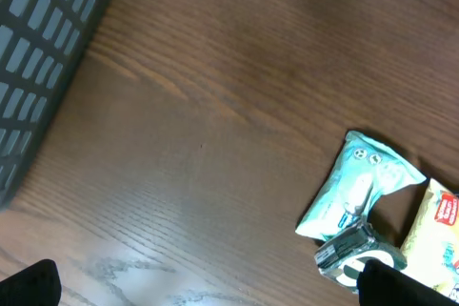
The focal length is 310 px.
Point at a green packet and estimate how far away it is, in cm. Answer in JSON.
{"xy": [357, 246], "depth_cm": 29.2}
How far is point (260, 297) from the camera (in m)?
0.35
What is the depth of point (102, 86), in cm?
35.0
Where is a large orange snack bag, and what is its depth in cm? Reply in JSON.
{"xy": [454, 249], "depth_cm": 30.0}
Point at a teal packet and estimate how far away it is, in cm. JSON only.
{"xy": [371, 173], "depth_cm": 31.0}
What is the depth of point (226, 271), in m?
0.35
